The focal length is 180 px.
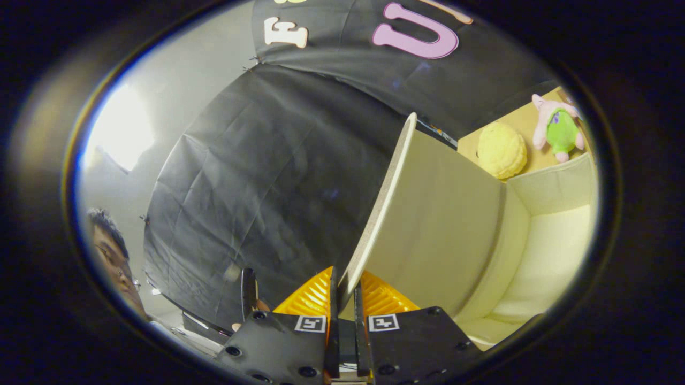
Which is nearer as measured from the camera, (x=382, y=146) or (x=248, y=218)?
(x=248, y=218)

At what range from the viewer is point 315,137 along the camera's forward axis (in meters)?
0.697

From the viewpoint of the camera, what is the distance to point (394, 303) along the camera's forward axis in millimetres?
84

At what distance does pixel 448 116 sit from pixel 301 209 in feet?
2.701

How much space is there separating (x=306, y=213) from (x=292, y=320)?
0.609 meters

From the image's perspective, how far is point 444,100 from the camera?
0.569 metres

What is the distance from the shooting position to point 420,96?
0.626 metres

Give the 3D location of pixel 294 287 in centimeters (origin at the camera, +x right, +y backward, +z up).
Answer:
(-21.6, -60.9, -41.1)

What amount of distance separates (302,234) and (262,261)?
0.706 feet

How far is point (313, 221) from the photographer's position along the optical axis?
2.153 feet

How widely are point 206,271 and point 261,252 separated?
35.1 cm

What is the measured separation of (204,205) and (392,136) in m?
0.934

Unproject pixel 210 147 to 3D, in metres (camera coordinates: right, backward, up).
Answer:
(-0.666, -0.625, 0.287)

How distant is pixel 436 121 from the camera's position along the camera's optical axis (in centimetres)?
71.4

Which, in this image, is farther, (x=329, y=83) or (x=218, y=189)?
(x=329, y=83)

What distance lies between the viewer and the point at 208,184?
0.609 metres

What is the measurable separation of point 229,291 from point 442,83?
1.393 metres

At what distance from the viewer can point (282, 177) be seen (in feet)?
2.170

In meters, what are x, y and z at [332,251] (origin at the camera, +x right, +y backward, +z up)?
(-0.056, -0.651, -0.229)

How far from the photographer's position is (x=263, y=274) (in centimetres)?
59.9
